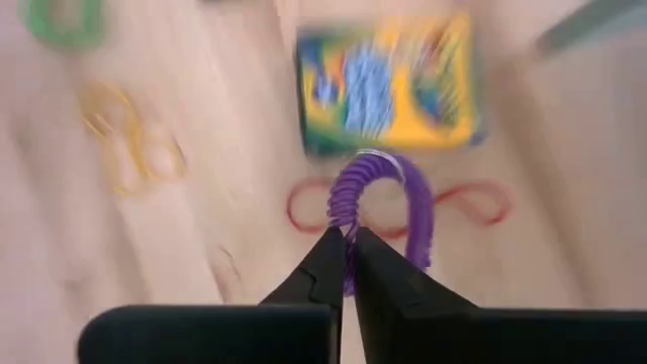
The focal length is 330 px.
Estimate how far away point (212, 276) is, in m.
0.21
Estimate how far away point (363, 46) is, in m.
0.19
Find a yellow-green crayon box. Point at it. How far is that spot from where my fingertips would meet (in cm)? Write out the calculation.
Where the fingertips would meet: pixel (352, 239), depth ≈ 10.9 cm
Yellow-green crayon box: pixel (385, 72), depth ≈ 19.0 cm
Forward = object depth − fingertip depth = 19.0 − 10.9 = 8.1 cm
Right of the fingertips ≈ 2.7 cm
Down from the fingertips ≈ -8.3 cm
Total distance = √(forward² + right² + down²) = √(8.1² + 2.7² + (-8.3)²) = 11.9 cm
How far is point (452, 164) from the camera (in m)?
0.21
